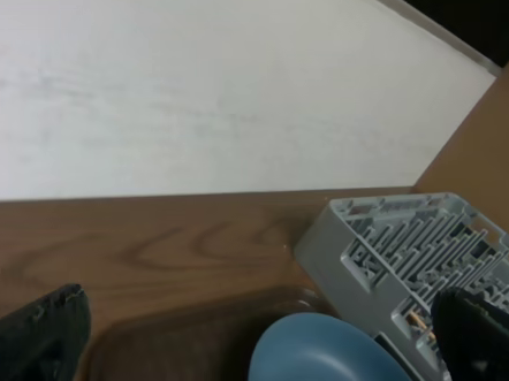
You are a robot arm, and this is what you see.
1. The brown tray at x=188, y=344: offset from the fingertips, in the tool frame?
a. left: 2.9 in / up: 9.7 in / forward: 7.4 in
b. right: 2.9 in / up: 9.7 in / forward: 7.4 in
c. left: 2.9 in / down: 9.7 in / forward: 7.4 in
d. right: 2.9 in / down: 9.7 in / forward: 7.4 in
c
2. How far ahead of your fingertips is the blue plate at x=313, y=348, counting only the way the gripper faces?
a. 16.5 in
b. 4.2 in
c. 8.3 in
c
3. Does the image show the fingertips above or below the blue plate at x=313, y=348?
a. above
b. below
a
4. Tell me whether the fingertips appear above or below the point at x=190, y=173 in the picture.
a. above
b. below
b
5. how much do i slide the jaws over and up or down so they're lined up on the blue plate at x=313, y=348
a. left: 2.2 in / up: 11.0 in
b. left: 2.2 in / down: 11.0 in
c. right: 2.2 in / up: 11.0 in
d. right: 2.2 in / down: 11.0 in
d
